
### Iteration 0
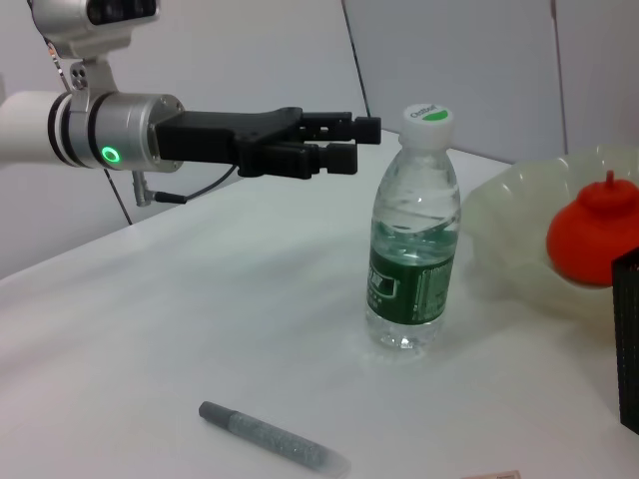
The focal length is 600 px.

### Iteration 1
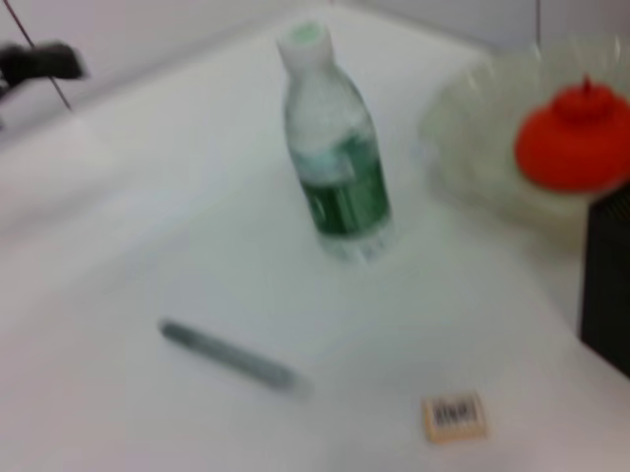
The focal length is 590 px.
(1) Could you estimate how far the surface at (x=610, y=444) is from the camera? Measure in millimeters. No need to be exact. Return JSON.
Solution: {"estimate_mm": 307}
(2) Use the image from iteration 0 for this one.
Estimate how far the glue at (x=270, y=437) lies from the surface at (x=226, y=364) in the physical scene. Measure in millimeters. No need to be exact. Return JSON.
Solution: {"estimate_mm": 114}
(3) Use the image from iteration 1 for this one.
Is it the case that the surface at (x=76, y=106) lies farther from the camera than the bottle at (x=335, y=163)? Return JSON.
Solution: {"estimate": true}
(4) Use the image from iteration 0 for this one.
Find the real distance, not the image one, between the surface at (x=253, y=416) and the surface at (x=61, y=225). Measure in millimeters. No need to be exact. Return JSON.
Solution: {"estimate_mm": 529}
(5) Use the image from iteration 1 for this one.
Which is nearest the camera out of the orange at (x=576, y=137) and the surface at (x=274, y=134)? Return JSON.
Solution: {"estimate": "orange at (x=576, y=137)"}
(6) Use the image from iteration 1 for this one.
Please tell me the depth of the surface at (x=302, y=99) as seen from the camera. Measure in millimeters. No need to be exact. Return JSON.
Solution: {"estimate_mm": 366}
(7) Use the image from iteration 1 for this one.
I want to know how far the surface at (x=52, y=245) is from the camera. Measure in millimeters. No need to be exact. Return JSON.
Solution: {"estimate_mm": 558}
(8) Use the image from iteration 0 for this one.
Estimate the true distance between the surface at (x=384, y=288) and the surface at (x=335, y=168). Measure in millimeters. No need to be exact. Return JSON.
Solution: {"estimate_mm": 91}
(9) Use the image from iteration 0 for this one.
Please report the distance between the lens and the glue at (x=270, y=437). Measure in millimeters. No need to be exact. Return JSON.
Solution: {"estimate_mm": 398}
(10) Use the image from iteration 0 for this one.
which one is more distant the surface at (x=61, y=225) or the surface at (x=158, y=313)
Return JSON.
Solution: {"estimate": "surface at (x=61, y=225)"}
